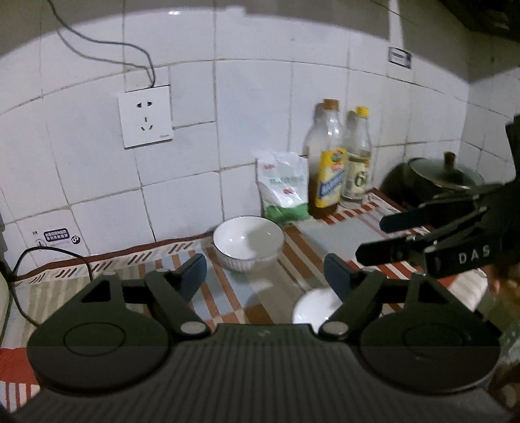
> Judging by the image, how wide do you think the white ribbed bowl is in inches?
4.6 in.
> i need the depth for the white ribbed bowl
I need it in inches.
17.4 in.
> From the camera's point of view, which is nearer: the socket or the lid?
The socket.
